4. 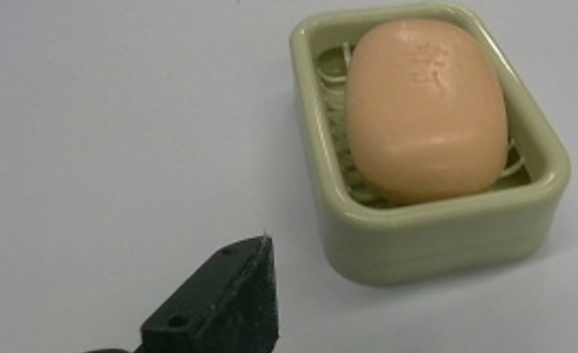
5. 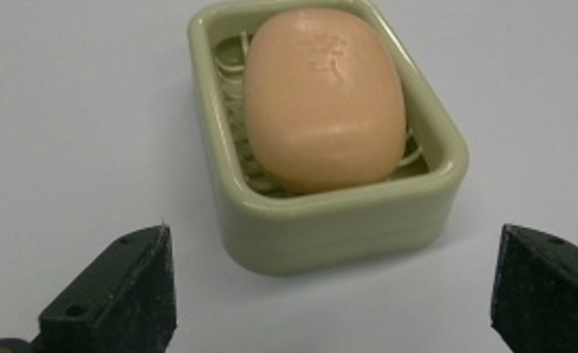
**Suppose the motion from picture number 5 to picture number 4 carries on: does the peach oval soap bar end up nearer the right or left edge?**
right

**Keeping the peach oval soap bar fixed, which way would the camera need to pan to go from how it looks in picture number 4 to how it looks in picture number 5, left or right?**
right

